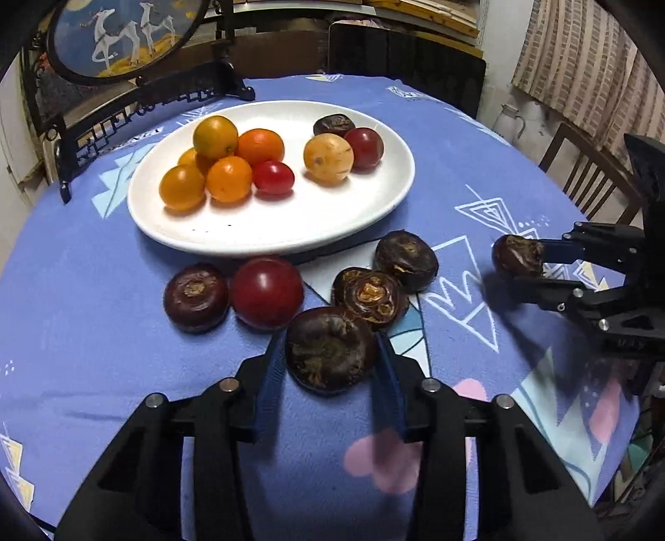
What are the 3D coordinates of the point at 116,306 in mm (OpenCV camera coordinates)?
(-150, 23, 133)

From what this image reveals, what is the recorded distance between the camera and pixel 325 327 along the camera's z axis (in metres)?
0.110

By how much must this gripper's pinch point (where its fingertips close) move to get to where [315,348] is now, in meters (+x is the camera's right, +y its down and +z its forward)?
(-0.006, -0.002, -0.022)

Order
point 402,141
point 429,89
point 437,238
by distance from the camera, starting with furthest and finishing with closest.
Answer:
point 429,89 → point 402,141 → point 437,238

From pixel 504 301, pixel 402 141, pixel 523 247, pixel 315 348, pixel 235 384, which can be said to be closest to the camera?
pixel 235 384

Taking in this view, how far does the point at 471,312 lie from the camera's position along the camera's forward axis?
15.0 cm

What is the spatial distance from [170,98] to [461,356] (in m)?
0.557

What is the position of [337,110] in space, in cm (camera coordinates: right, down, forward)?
(1.0, -19.5, 26.3)

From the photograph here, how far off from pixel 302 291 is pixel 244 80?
0.656m

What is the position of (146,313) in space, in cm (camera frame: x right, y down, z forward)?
(-11.9, 2.6, 13.3)

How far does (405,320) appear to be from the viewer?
14.6 cm

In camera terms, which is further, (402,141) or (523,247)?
(402,141)

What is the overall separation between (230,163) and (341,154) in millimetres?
84

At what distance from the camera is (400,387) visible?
7.8 centimetres

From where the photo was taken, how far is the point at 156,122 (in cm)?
33.1

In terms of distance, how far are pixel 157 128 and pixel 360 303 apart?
0.465 meters

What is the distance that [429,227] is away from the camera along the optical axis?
195 millimetres

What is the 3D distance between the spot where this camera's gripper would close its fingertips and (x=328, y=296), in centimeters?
3.1

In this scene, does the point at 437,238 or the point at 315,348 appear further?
the point at 437,238

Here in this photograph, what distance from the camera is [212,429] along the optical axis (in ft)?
0.183

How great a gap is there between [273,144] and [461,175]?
0.212 m

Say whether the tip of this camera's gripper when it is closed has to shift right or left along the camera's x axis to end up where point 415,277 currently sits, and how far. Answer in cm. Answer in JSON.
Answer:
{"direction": "right", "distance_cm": 5.1}

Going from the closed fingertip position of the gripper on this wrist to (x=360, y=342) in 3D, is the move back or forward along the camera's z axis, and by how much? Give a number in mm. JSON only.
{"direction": "back", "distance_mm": 23}

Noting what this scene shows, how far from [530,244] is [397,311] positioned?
0.348 ft

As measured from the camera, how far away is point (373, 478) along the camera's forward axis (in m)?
0.091

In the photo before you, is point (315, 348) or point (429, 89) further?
point (429, 89)

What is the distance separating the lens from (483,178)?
258mm
